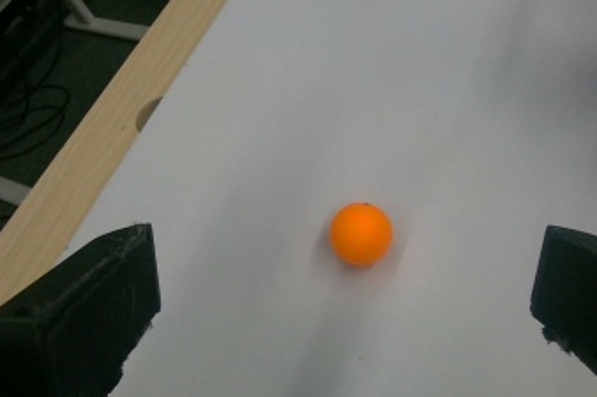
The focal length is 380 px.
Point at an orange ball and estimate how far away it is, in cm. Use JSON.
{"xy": [361, 232], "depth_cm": 23.6}
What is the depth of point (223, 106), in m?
0.353
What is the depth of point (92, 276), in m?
0.067
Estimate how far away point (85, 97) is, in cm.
141.4
